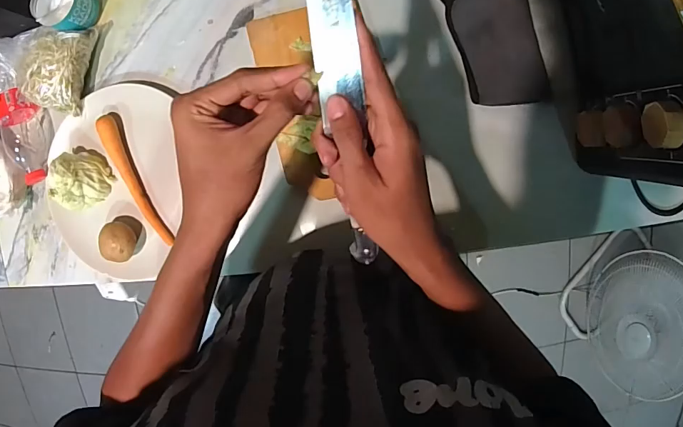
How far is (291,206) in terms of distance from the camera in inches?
20.70

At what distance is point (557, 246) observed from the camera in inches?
57.64

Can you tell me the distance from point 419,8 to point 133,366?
0.502 metres

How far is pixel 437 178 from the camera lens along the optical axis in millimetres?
520

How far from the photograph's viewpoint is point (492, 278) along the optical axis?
1468 mm

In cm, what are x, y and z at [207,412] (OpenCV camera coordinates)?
(-7.7, 11.9, 23.4)

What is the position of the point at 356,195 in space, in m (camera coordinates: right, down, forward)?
(0.010, -0.011, 0.289)

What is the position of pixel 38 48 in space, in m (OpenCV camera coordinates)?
(-0.393, -0.224, 0.449)

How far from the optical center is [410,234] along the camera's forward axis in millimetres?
296

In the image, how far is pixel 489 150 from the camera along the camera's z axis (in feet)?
1.695

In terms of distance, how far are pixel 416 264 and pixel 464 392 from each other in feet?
0.318

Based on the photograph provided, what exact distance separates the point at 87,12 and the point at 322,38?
1.339 feet

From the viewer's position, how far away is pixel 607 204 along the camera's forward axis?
523 millimetres

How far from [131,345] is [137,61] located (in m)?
0.371

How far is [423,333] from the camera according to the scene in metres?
0.328

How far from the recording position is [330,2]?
25.0 centimetres

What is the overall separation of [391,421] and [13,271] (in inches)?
25.36

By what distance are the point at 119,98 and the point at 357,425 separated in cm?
48.8
